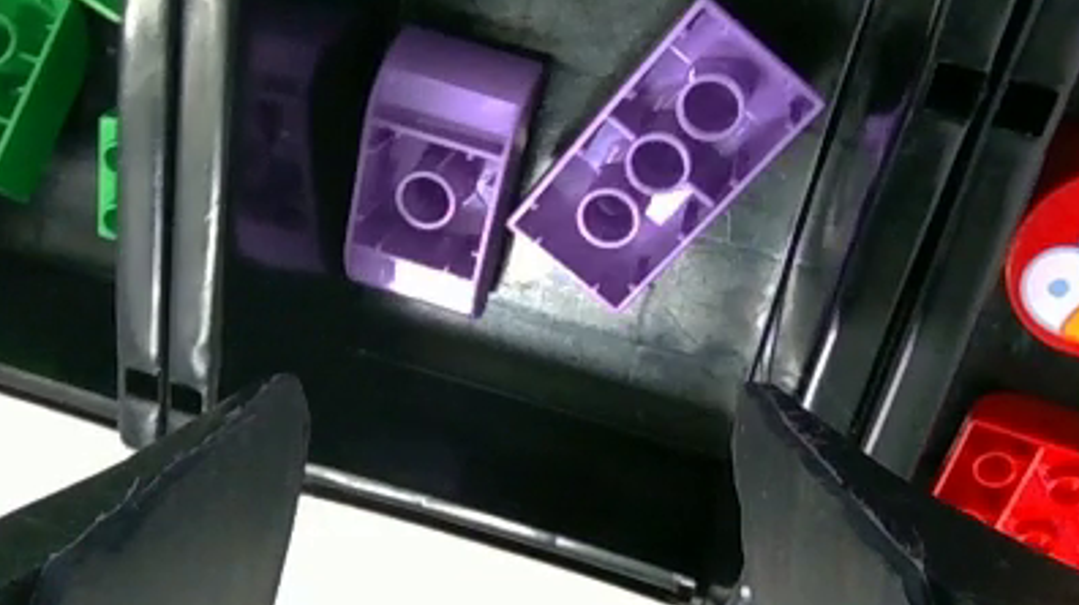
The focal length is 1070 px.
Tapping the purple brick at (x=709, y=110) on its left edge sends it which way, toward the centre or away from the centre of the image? away from the centre
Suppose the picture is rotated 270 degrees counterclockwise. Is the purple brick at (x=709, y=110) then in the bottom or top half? bottom
